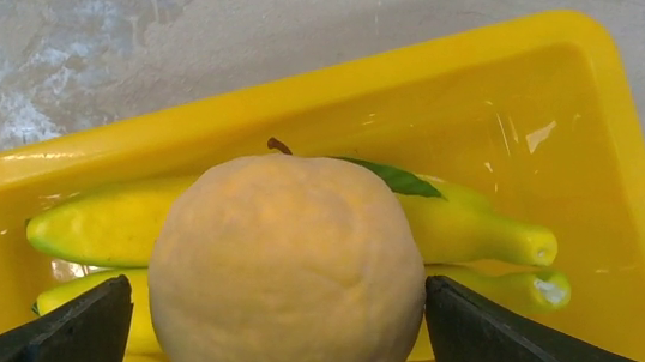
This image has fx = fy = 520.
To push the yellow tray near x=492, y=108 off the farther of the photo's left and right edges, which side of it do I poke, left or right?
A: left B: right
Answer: B
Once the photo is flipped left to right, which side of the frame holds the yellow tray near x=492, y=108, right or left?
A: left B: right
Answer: A
